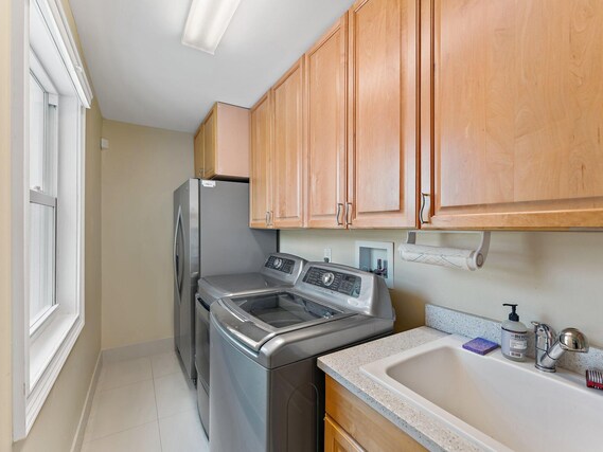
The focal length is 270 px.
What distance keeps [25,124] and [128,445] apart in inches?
75.9

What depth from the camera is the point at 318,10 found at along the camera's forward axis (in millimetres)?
1302

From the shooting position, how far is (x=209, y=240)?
87.2 inches

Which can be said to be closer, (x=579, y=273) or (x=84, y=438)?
(x=579, y=273)

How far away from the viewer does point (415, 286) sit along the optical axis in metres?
1.36

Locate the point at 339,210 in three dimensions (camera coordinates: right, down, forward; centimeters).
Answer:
(18, -8, 132)

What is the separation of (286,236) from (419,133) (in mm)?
1632

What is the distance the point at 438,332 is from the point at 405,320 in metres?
0.22

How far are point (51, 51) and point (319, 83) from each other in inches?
48.5

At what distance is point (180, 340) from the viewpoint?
2.52m

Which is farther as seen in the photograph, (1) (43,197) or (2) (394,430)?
(1) (43,197)

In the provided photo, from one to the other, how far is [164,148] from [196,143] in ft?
1.15

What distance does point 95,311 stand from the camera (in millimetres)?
2313

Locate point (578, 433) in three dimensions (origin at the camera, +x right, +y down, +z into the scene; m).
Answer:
(0.76, 0.57, 0.76)

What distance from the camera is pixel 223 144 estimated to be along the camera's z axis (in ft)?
7.44

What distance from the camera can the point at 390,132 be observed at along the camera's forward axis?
1.06 meters

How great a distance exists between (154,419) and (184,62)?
2.43 meters

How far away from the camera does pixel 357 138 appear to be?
1230mm

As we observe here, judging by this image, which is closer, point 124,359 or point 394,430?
point 394,430

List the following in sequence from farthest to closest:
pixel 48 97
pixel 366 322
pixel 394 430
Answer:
pixel 48 97 → pixel 366 322 → pixel 394 430

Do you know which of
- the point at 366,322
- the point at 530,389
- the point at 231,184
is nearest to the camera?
the point at 530,389

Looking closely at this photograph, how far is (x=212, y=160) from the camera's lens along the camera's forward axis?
235 centimetres

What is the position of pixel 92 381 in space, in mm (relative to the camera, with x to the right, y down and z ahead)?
(-1650, 1230, 2129)
